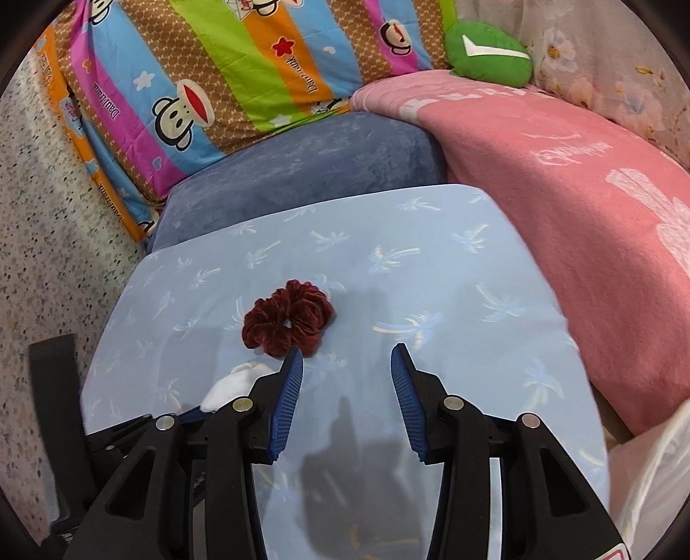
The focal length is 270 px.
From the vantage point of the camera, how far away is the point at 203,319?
11.10 inches

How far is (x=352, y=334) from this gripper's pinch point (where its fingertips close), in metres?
0.096

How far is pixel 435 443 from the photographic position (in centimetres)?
6.6

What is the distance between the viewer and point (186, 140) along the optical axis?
600mm

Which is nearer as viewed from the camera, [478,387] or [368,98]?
[478,387]

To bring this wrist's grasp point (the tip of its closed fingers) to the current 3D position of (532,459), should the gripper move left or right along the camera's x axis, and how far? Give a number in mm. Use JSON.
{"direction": "right", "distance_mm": 51}

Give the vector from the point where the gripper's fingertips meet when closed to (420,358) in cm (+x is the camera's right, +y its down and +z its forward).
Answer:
(5.6, 1.6, 6.9)

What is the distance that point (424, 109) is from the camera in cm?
49.4

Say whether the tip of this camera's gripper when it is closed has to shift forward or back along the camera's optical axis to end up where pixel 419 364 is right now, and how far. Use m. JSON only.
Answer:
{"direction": "forward", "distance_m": 0.066}

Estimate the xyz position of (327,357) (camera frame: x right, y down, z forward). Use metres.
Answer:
(-0.016, 0.056, 0.217)

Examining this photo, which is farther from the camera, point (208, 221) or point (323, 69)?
point (323, 69)

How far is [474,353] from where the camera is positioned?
0.617ft

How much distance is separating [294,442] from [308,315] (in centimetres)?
10.2

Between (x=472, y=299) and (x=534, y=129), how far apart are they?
1.326ft

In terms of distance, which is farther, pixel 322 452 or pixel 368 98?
pixel 368 98

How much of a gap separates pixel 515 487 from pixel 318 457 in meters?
0.149

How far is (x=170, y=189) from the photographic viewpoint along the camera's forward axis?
0.689 m

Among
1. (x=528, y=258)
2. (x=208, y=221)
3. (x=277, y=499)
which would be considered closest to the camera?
(x=277, y=499)

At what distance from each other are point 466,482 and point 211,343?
27.2 cm

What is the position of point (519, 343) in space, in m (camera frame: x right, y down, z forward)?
(0.140, 0.043, 0.181)

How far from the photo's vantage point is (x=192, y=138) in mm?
606

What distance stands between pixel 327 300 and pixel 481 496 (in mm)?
221

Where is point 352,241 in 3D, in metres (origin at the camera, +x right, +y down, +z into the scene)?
(0.006, -0.055, 0.300)

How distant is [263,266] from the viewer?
31.0 centimetres

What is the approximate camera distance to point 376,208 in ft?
1.093

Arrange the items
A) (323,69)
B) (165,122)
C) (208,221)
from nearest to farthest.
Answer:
(208,221), (165,122), (323,69)

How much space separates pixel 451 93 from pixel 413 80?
0.227m
